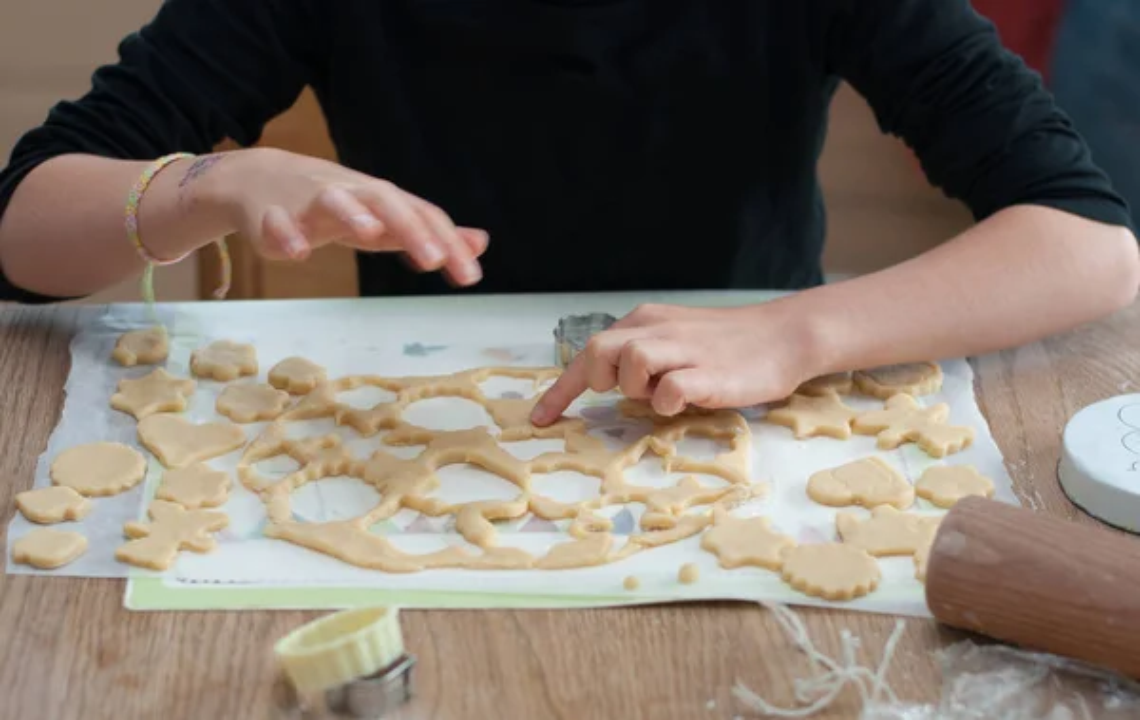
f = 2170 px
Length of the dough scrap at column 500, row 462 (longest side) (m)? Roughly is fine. approximately 0.3 meters
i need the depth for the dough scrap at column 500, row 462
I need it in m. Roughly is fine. approximately 1.2 meters
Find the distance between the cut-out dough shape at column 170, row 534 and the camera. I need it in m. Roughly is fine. approximately 1.2 meters
